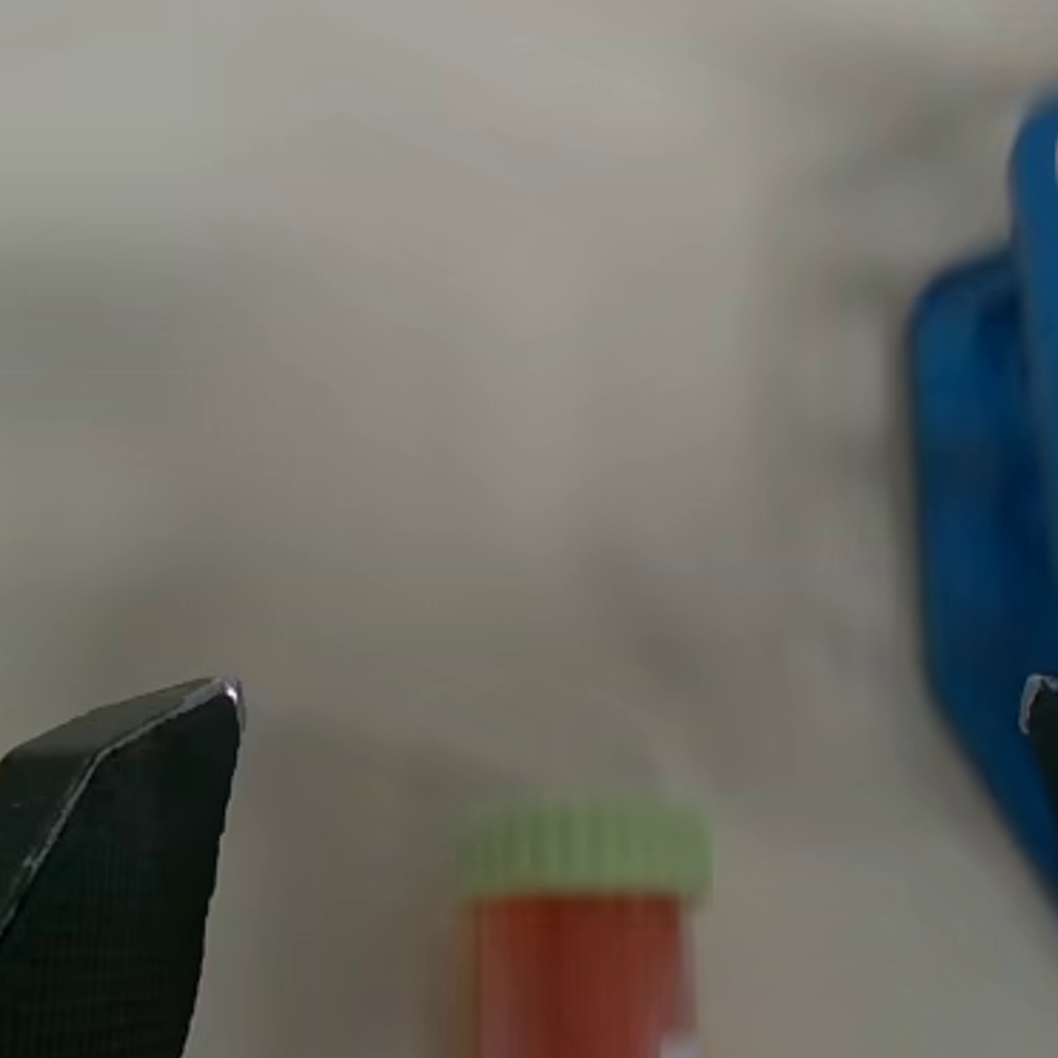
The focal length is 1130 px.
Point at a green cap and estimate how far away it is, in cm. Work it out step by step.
Location: (571, 845)
Opposite edges: (586, 889), (588, 801)
Apparent size = √((588 - 586)² + (889 - 801)²) = 88 px
Physical size ≈ 1.0 cm
Distance from the camera = focal length · physical size / apparent size = 1130 · 1.0 / 88 = 12.8 cm
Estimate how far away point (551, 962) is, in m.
0.134
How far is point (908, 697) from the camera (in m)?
0.174
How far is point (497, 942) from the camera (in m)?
0.137
